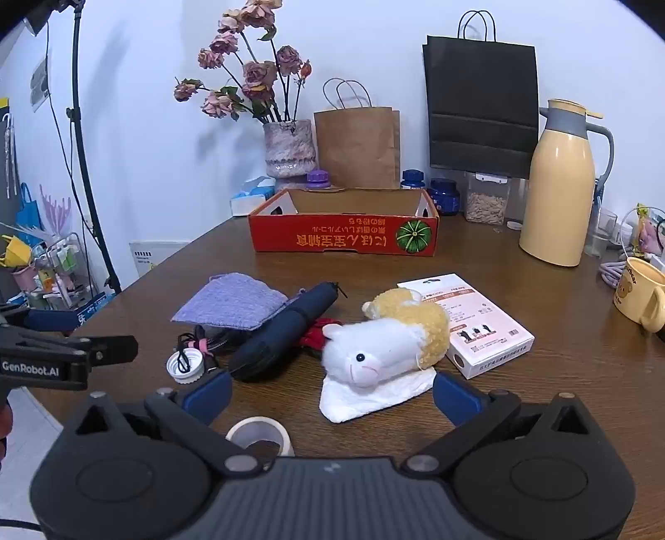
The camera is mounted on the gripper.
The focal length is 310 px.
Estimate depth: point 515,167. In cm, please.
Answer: The camera sees point 515,167 at a depth of 54.7 centimeters.
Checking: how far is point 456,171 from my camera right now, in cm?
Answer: The distance between the lens and point 456,171 is 69.3 centimeters.
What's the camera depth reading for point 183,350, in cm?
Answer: Along the camera's viewing axis, point 183,350 is 30.0 centimeters out.
